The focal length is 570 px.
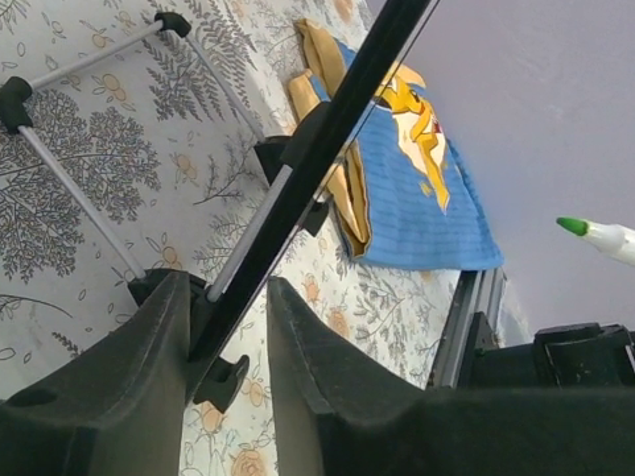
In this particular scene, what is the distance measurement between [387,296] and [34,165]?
345 millimetres

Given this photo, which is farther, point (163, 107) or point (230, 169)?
point (230, 169)

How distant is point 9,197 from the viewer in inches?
8.36

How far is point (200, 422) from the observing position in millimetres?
269

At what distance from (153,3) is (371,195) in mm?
236

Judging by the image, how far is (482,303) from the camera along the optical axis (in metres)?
0.744

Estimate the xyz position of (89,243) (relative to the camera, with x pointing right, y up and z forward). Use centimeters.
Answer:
(-10.2, -0.2, 24.1)

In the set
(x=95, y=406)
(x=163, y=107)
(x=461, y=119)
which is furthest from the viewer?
(x=461, y=119)

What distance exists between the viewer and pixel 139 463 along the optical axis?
67 mm

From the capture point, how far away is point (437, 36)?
807 millimetres

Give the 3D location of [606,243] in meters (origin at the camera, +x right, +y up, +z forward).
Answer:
(0.066, -0.001, 0.142)

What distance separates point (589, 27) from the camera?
29.63 inches

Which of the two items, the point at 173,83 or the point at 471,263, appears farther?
the point at 471,263

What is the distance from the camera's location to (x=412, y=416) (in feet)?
0.137

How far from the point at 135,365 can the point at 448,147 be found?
79.2 centimetres

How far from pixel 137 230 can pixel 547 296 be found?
2.560 feet

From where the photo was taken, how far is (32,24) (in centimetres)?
24.7
